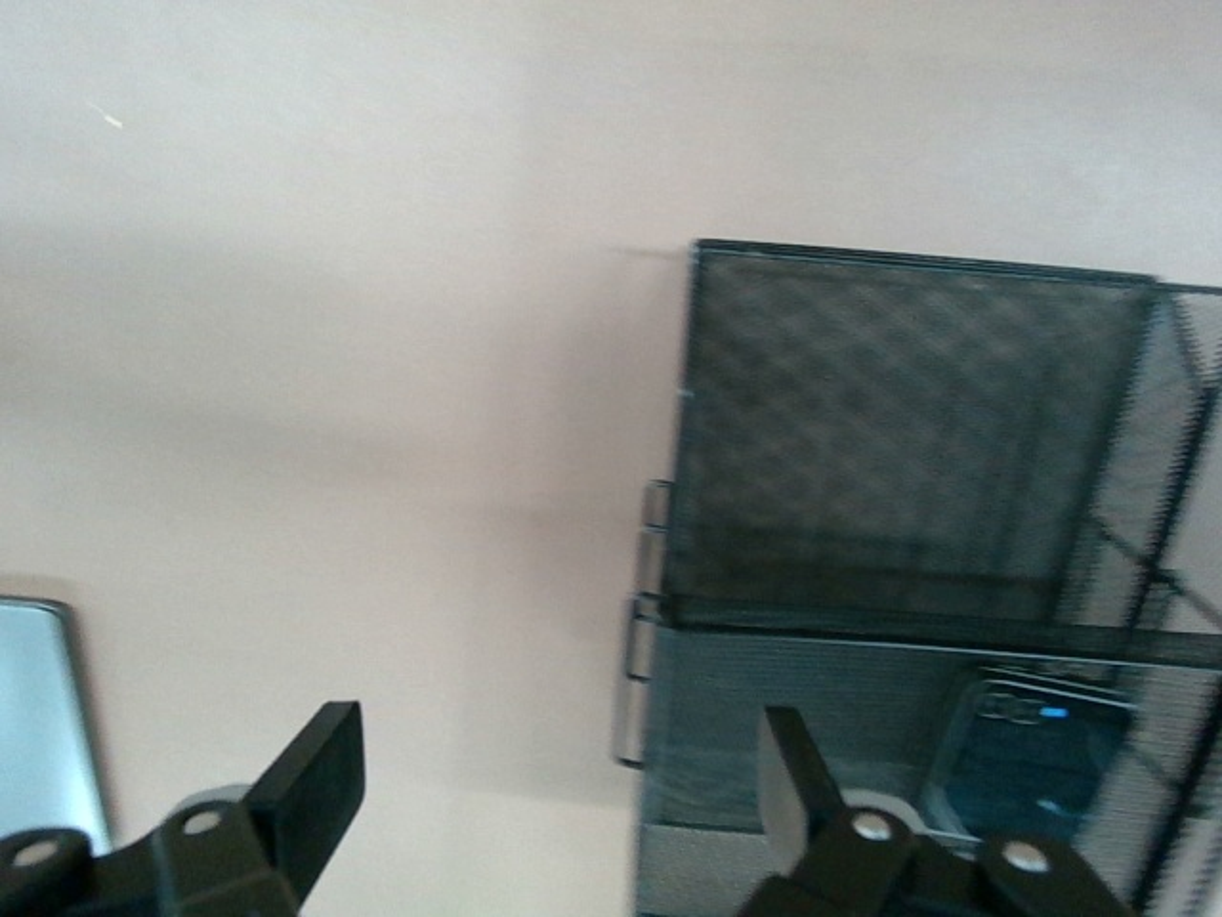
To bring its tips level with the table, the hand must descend 268 mm.
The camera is 403 mm above the table.
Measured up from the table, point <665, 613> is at 145 mm.
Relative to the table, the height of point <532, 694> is 0 mm.
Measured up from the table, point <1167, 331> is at 20 mm.
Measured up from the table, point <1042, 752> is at 140 mm.
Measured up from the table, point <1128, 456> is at 21 mm.
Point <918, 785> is 134 mm above the table.
